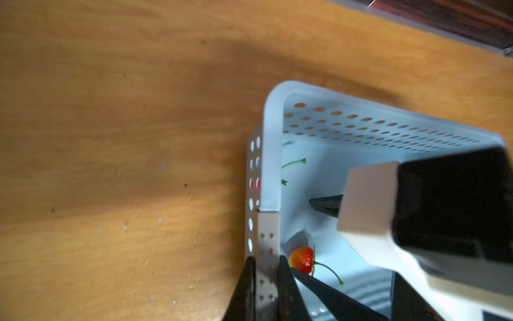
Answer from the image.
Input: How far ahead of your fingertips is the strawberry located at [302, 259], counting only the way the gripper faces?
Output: approximately 51 mm
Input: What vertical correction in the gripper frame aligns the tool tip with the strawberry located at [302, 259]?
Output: down by 67 mm
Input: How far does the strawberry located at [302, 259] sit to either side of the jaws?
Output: right by 40 mm
